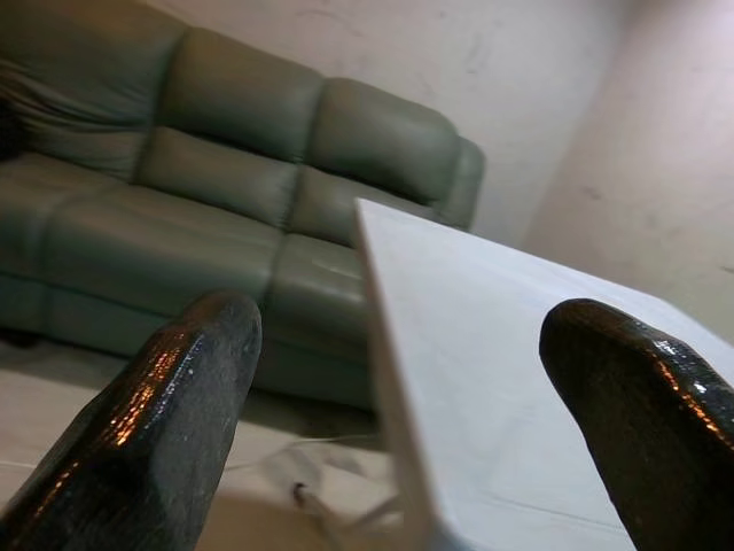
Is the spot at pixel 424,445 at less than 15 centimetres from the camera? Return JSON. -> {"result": false}
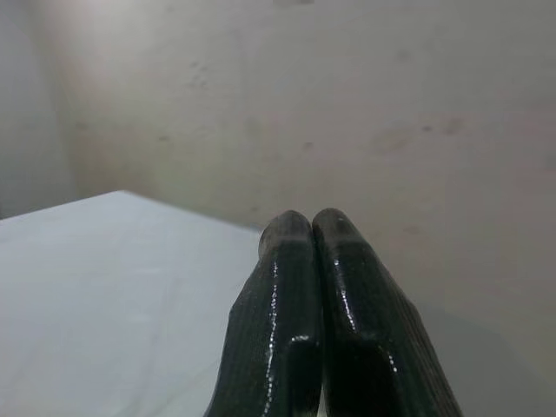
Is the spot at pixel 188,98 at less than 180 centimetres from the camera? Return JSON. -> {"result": true}
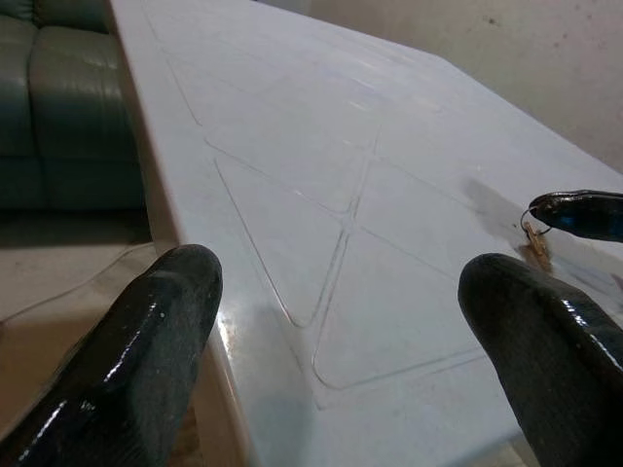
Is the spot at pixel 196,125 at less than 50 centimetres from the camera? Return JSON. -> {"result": true}
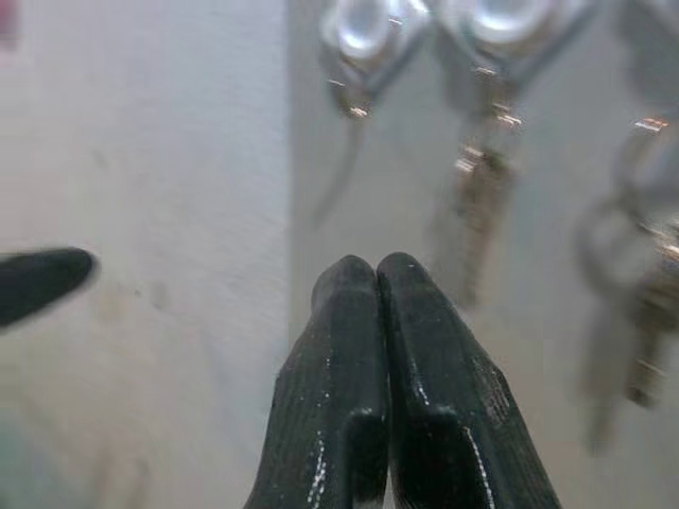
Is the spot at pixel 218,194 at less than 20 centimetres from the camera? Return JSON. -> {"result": false}
